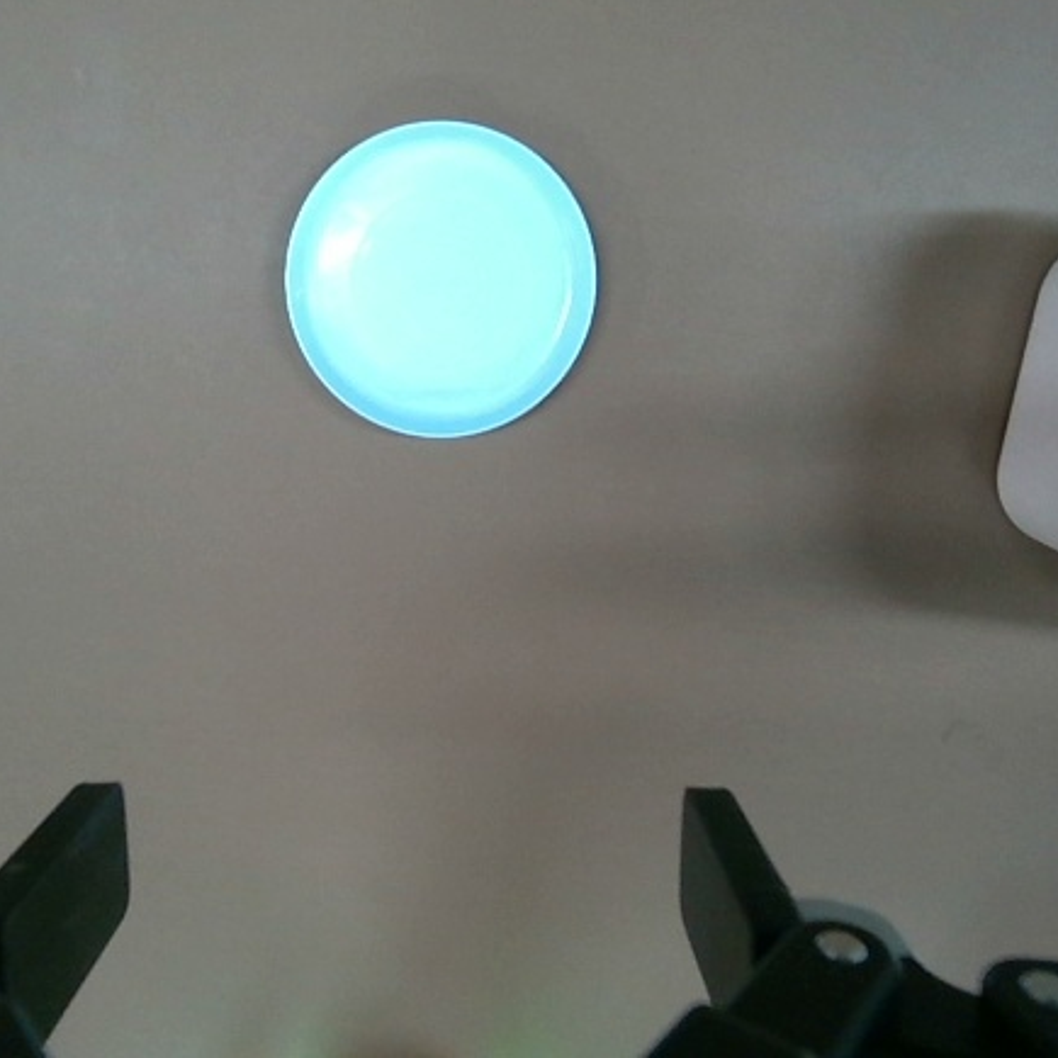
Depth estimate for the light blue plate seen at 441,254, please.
57.4 centimetres
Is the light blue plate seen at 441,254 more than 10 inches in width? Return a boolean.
false
